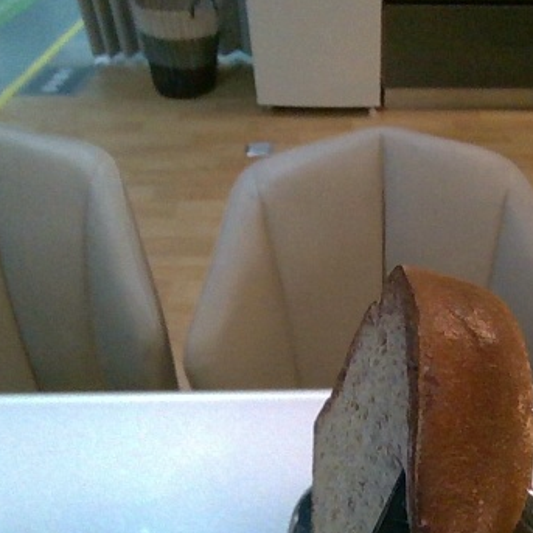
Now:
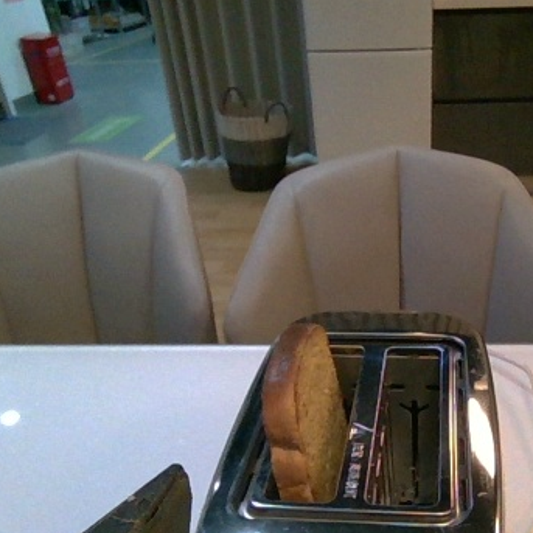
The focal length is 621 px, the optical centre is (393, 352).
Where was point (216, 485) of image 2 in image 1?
out of view
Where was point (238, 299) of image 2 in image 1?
[200, 330]
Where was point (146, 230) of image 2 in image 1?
[76, 232]
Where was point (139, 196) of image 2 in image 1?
[62, 189]
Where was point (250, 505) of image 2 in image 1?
out of view
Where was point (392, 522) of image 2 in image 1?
out of view
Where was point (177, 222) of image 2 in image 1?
[115, 225]
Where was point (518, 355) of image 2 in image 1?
hidden
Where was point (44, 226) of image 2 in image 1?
out of view
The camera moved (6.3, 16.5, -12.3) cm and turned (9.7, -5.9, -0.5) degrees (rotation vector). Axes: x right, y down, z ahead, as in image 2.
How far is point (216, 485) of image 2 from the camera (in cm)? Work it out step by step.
Same point in image 1: out of view, so can't triangulate
Estimated depth ~ 32.4 cm
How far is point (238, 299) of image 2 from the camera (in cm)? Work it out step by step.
Same point in image 1: (200, 330)
Lens distortion: small
Without the rotation = (200, 330) rotated by (-9.7, 5.9, 0.5) degrees = (267, 434)
Disparity in y = 434 - 299 = 135 px
Pixels from centre = 434 - 352 = 82 px
Depth = (focal length * move down - pixels from centre * move ahead) / disparity = (621 * 16.5 - 82 * (-12.3)) / 135 = (10246.5 - (-1008.6)) / 135 = 11255.1 / 135 = 83.4 cm
